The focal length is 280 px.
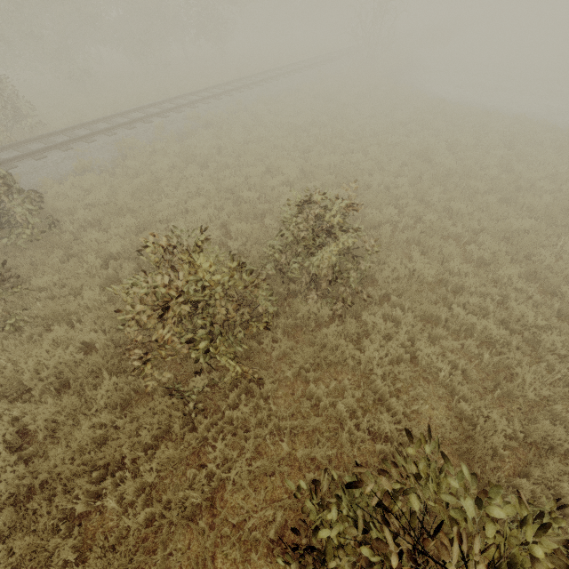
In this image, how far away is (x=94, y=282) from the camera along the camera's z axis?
22.5 ft

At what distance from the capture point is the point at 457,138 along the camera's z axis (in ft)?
39.7

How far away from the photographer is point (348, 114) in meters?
15.4

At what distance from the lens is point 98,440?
14.6 feet

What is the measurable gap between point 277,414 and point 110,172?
11350 millimetres

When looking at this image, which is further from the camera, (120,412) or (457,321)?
(457,321)

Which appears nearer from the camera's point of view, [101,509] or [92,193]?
[101,509]

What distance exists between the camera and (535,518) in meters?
2.51

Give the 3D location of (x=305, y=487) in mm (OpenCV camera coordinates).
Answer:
(191, 1853, 2596)

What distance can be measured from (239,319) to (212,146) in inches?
403

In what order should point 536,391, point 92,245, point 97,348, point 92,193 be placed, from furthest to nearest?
point 92,193 → point 92,245 → point 97,348 → point 536,391

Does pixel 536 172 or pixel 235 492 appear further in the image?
pixel 536 172

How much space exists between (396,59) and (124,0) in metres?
23.0

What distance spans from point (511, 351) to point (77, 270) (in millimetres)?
9664

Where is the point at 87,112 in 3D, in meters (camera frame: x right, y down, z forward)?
(-11.42, -9.98, 16.50)

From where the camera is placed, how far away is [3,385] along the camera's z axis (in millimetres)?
4953

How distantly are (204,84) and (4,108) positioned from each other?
1228 centimetres

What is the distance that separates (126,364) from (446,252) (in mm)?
7629

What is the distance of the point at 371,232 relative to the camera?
7.95 meters

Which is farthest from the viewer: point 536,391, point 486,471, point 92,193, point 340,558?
point 92,193

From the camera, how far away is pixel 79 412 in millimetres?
4652

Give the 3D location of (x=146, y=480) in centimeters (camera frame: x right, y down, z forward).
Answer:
(-201, 285, 414)
